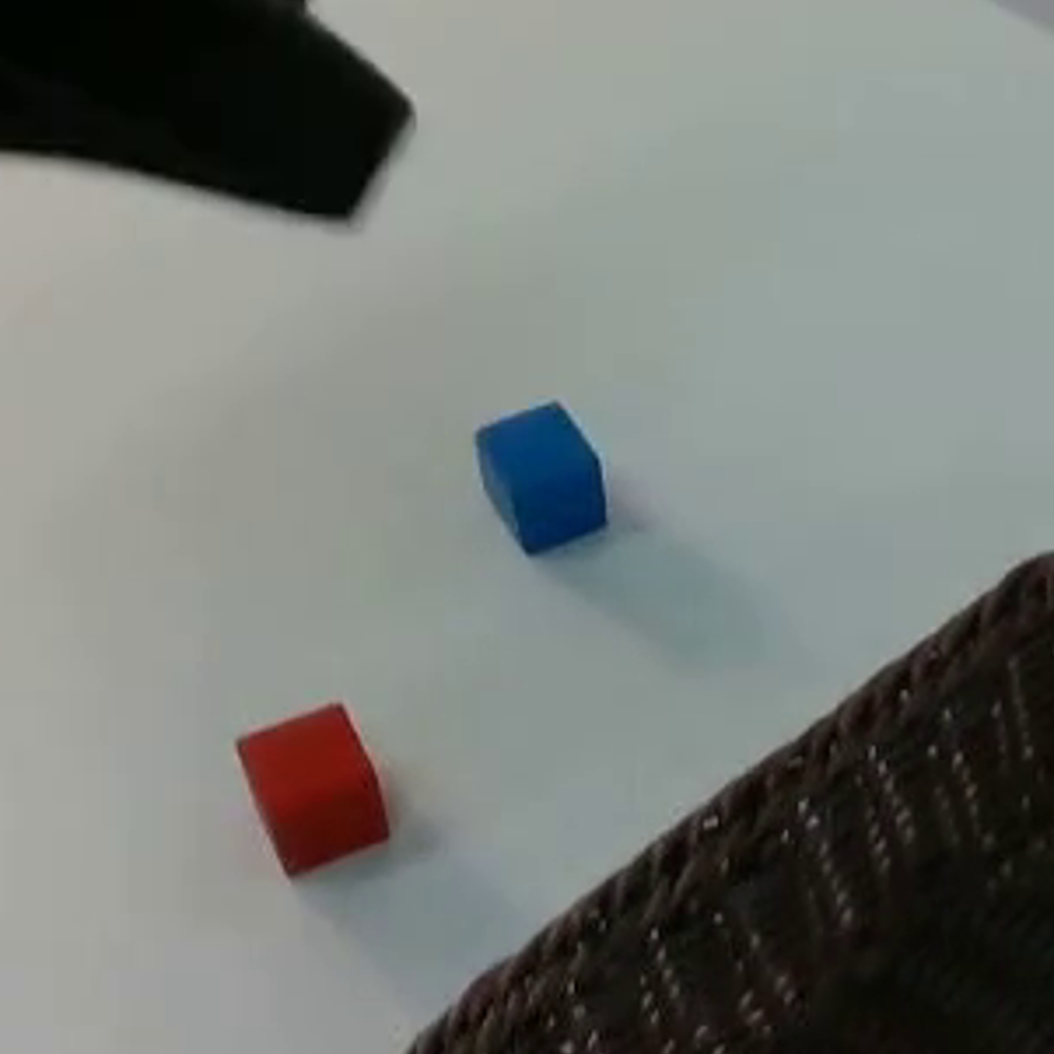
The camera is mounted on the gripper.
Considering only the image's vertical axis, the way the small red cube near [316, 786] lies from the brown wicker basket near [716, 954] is up.
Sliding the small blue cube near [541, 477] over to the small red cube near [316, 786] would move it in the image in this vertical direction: down.
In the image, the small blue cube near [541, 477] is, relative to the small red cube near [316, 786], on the right.
